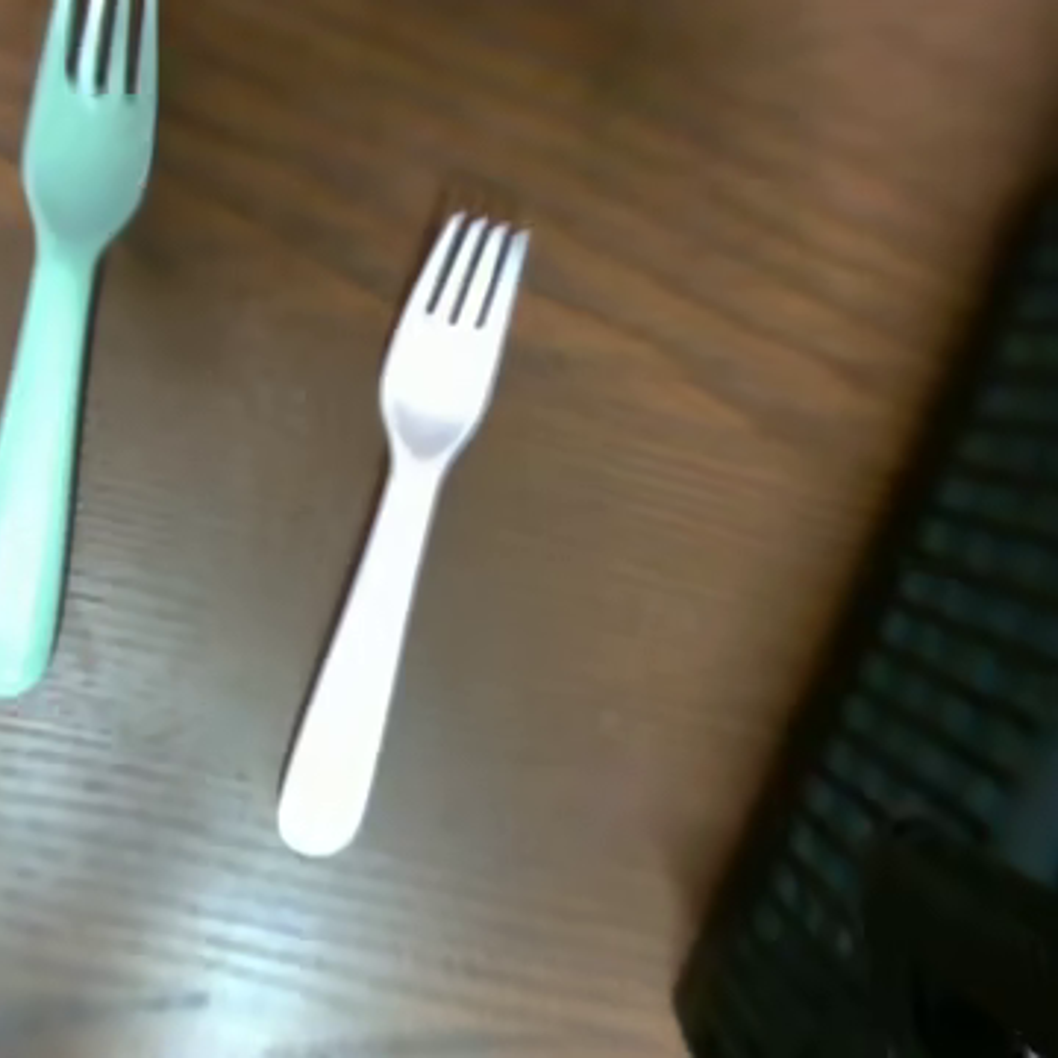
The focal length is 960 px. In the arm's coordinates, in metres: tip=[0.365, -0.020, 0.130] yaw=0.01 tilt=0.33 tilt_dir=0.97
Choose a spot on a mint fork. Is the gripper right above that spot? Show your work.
Mint fork: pixel (42, 383)
Where the gripper would land: (284, 558)
Gap right in the picture ~ -0.053 m
Gap up in the picture ~ 0.042 m
Picture right, in the arm's axes = (cos(yaw), sin(yaw)) = (cos(0.01), sin(0.01)) = (1.000, 0.010)
Picture up, in the arm's axes = (-sin(yaw), cos(yaw)) = (-0.010, 1.000)
Move = gap right * picture right + gap up * picture up = -0.053 * (1.000, 0.010) + 0.042 * (-0.010, 1.000) = (-0.053, 0.041) m
Goal = tip + move = (0.365, -0.020) + (-0.053, 0.041) = (0.312, 0.021) m
Length of the move = sqrt((-0.053)**2 + 0.041**2) = 0.067 m
Lined up (within 0.02 m)? 0.067 >= 0.02, so no
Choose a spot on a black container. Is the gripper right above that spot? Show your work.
Black container: pixel (1044, 589)
Where the gripper would land: (284, 558)
Gap right in the picture ~ 0.159 m
Gap up in the picture ~ 0.001 m
Picture right, in the arm's axes = (cos(yaw), sin(yaw)) = (cos(0.01), sin(0.01)) = (1.000, 0.010)
Picture up, in the arm's axes = (-sin(yaw), cos(yaw)) = (-0.010, 1.000)
Move = gap right * picture right + gap up * picture up = 0.159 * (1.000, 0.010) + 0.001 * (-0.010, 1.000) = (0.159, 0.003) m
Goal = tip + move = (0.365, -0.020) + (0.159, 0.003) = (0.524, -0.017) m
Length of the move = sqrt(0.159**2 + 0.003**2) = 0.159 m
Lined up (within 0.02 m)? 0.159 >= 0.02, so no
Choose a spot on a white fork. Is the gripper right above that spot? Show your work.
White fork: pixel (401, 530)
Where the gripper would land: (284, 558)
Gap right in the picture ~ 0.028 m
Gap up in the picture ~ 0.007 m
Picture right, in the arm's axes = (cos(yaw), sin(yaw)) = (cos(0.01), sin(0.01)) = (1.000, 0.010)
Picture up, in the arm's axes = (-sin(yaw), cos(yaw)) = (-0.010, 1.000)
Move = gap right * picture right + gap up * picture up = 0.028 * (1.000, 0.010) + 0.007 * (-0.010, 1.000) = (0.028, 0.007) m
Goal = tip + move = (0.365, -0.020) + (0.028, 0.007) = (0.393, -0.013) m
Length of the move = sqrt(0.028**2 + 0.007**2) = 0.029 m
Lined up (within 0.02 m)? 0.029 >= 0.02, so no
